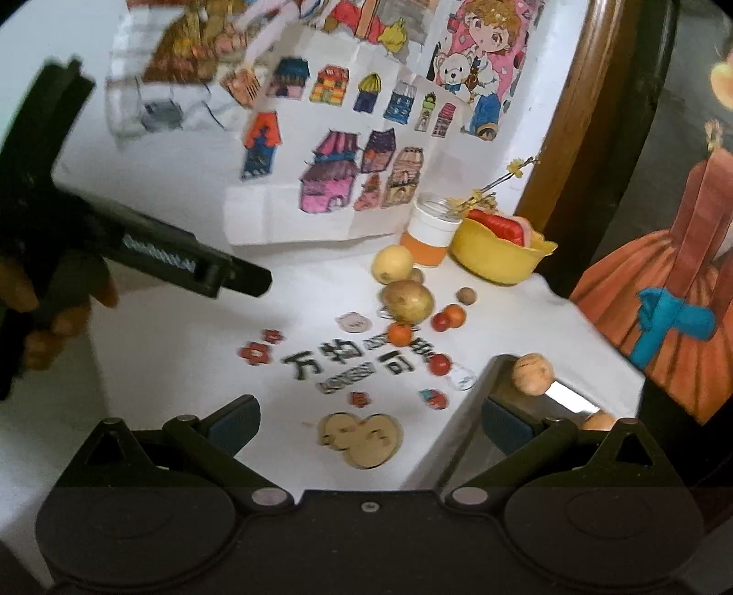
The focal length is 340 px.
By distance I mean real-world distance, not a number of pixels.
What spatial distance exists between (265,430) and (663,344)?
95.0 centimetres

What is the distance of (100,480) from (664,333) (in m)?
1.023

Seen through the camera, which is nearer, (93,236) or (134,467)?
(134,467)

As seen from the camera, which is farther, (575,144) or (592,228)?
(592,228)

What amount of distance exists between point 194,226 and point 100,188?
0.121m

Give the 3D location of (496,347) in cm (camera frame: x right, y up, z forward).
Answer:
(17.1, -4.3, 44.0)

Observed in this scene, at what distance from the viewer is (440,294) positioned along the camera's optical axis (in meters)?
0.511

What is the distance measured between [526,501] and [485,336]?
42.5 centimetres

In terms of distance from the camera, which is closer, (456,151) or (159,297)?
(159,297)

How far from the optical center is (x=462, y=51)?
39.7cm

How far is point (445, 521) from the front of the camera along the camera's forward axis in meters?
0.049

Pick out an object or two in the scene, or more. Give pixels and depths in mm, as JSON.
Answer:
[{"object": "metal tray", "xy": [495, 380], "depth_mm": 370}, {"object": "lemon", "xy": [392, 263], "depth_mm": 458}]

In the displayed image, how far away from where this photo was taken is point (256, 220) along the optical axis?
1.221 ft

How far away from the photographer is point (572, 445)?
0.072 m

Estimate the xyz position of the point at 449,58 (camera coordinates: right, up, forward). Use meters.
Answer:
(0.119, 0.383, 0.394)

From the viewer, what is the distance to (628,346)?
29.05 inches

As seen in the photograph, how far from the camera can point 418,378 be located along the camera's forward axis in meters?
0.352

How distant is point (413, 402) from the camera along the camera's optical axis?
0.324m
